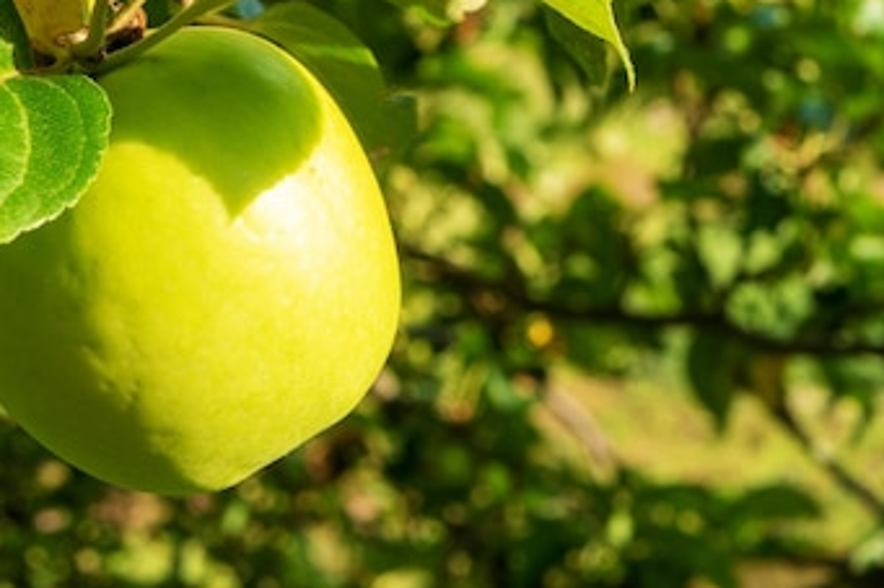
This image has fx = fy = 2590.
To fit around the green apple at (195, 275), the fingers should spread seventy-one millimetres.
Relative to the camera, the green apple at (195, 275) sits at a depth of four hundred four millimetres.
